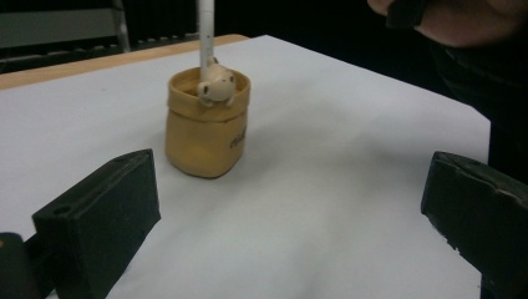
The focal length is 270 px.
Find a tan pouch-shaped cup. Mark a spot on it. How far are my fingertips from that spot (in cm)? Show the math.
Where the fingertips would meet: pixel (286, 167), depth ≈ 11.4 cm
Tan pouch-shaped cup: pixel (206, 128), depth ≈ 22.0 cm
Forward = object depth - fingertip depth = 22.0 - 11.4 = 10.6 cm
Right of the fingertips ≈ -5.6 cm
Down from the fingertips ≈ -2.4 cm
Distance = sqrt(forward^2 + right^2 + down^2) = sqrt(10.6^2 + (-5.6)^2 + (-2.4)^2) = 12.2 cm
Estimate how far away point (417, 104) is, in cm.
46.4
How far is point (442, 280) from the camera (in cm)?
20.1
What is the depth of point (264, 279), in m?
0.182
